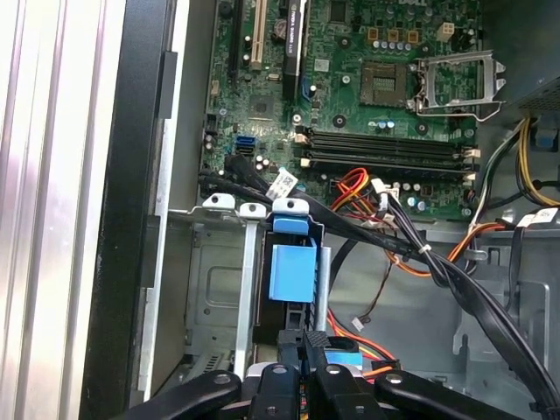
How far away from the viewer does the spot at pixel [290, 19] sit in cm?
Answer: 24.7cm
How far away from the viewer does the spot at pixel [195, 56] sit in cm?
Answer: 26.0cm
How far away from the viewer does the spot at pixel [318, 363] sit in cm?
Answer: 12.8cm
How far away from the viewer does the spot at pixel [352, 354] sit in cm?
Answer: 14.8cm
